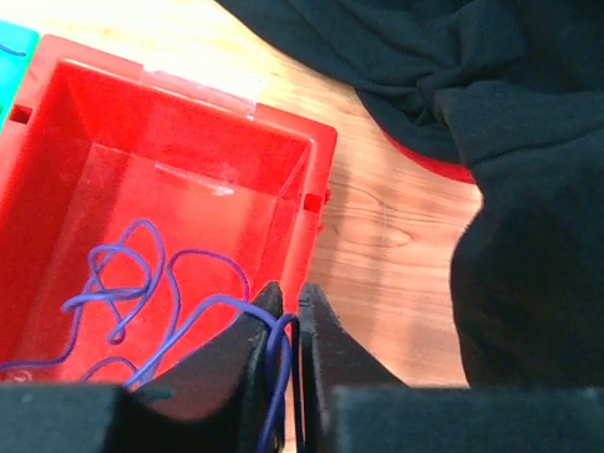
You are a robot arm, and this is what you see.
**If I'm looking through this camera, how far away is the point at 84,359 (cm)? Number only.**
24.9

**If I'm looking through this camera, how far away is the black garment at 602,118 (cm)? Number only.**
10.3

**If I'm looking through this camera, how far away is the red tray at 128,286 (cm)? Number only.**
26.0

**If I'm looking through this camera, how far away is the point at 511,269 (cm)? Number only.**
12.1

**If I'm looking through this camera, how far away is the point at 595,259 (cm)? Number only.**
9.7

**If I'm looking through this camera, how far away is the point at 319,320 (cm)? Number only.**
11.2

